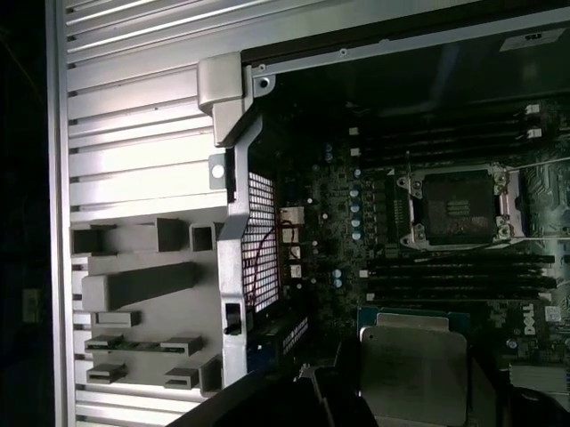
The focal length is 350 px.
<question>Report the depth value at the cpu. Round it.</question>
<answer>15 cm</answer>
